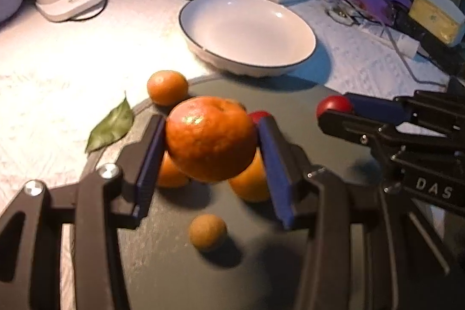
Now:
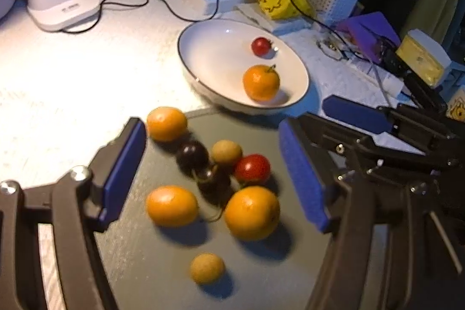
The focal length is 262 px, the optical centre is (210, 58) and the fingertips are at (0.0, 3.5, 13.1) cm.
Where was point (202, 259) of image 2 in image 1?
[198, 219]
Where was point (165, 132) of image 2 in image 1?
[163, 94]
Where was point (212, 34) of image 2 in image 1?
[214, 7]
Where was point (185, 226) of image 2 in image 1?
[186, 188]
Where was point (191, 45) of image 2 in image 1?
[193, 19]
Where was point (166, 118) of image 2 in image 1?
[165, 80]
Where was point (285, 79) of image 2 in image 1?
[290, 43]
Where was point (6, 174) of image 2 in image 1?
[12, 147]
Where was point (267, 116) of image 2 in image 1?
[271, 77]
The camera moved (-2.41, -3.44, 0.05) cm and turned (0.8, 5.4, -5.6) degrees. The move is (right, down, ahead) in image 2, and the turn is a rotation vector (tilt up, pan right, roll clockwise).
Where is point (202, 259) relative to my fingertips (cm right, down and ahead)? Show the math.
Same point in image 1: (198, 219)
Lens distortion: noticeable, but triangulation still works here
With the camera's turn undone = (198, 219) rotated by (-0.8, -5.4, 5.6) degrees = (157, 223)
Shift in x = 157 − 202 = -45 px
Pixels from centre = 157 − 210 = -53 px
Depth = (focal length × move right − pixels from centre × move ahead) ÷ shift = (262 × (-2.41) − (-53) × 0.05) ÷ (-45) = (-631.42 − (-2.65)) ÷ (-45) = -628.77 ÷ (-45) = 14.0 cm
Right of the camera ≈ -0.6 cm
Down from the camera ≈ 13.8 cm
Offset = (right, down, depth) − fingertips = (-0.6, 13.8, 14.0) − (0.0, 3.5, 13.1) = (-0.6, 10.3, 0.9) cm
If I closed now, would that point be between the fingertips? no
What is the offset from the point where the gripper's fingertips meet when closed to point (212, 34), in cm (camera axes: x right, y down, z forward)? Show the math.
Same point in image 1: (214, 7)
Lens distortion: small
With the camera's turn undone = (214, 7) rotated by (-0.8, -5.4, 5.6) degrees = (194, 10)
Shift in y = 10 − 34 = -24 px
Pixels from centre = 10 − 58 = -48 px
Depth = (focal length × move down − pixels from centre × move ahead) ÷ shift = (262 × (-3.44) − (-48) × 0.05) ÷ (-24) = (-901.28 − (-2.4)) ÷ (-24) = -898.88 ÷ (-24) = 37.5 cm
Right of the camera = (x − centre x) × depth ÷ focal length = (212 − 210) × 37.5 ÷ 262 = 0.3 cm
Down from the camera = (y − centre y) × depth ÷ focal length = (34 − 58) × 37.5 ÷ 262 = -3.4 cm
Offset = (right, down, depth) − fingertips = (0.3, -3.4, 37.5) − (0.0, 3.5, 13.1) = (0.3, -6.9, 24.4) cm
If I closed now, would that point be between the fingertips? no
